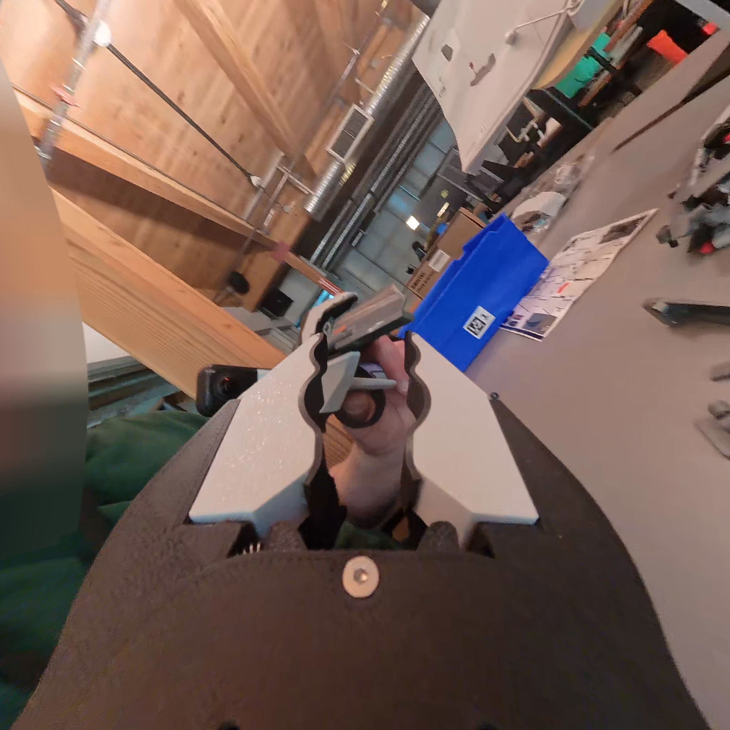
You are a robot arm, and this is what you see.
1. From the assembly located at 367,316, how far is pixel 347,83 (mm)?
5723 mm
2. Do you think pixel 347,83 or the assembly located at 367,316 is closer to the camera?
The assembly located at 367,316
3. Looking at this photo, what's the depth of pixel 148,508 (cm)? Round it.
6 cm
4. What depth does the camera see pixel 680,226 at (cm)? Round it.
20 cm
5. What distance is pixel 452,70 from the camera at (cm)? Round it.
39 cm
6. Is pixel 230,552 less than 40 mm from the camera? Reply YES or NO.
NO
